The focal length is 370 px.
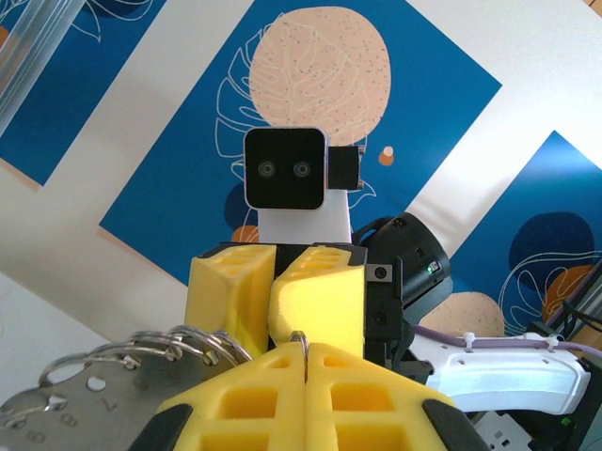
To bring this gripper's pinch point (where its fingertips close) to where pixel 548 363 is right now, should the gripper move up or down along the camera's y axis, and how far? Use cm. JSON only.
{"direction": "down", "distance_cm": 9.0}

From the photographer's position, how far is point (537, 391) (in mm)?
326

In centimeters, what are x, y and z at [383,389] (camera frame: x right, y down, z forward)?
(1.5, 3.1, 6.9)

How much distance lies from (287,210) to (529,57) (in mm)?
654

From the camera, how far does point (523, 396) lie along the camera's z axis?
0.326 meters

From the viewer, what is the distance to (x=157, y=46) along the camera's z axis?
23.77 inches

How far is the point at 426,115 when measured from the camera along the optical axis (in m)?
0.638

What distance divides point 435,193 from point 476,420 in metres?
0.381

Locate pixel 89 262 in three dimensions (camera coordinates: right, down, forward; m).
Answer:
(-0.376, 0.067, 0.652)

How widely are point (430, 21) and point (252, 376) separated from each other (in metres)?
0.695

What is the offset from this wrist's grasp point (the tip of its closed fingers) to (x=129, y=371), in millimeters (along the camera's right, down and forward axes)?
(-48, 5, 6)

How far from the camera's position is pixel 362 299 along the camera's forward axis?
122 mm

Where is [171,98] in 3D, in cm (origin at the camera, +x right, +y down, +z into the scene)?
(-21.8, -21.3, 61.7)

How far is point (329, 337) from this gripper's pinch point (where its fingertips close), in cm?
1.8

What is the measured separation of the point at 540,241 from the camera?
0.679 m

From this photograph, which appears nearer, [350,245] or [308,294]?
[308,294]

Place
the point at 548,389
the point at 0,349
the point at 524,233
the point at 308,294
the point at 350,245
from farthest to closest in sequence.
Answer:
the point at 524,233, the point at 0,349, the point at 548,389, the point at 350,245, the point at 308,294

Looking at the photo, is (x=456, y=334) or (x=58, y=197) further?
(x=456, y=334)

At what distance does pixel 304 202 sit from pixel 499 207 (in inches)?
23.49

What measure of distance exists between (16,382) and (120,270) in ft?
0.782

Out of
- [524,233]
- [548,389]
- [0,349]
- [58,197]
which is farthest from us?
[524,233]

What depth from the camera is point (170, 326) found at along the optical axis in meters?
0.675

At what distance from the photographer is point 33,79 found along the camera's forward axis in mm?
599

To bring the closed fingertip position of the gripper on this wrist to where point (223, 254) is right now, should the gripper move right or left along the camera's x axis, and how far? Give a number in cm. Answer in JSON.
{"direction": "left", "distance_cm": 3.2}

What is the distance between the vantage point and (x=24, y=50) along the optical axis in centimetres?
57.3

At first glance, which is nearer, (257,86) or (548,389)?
(548,389)

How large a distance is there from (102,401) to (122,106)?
622 millimetres
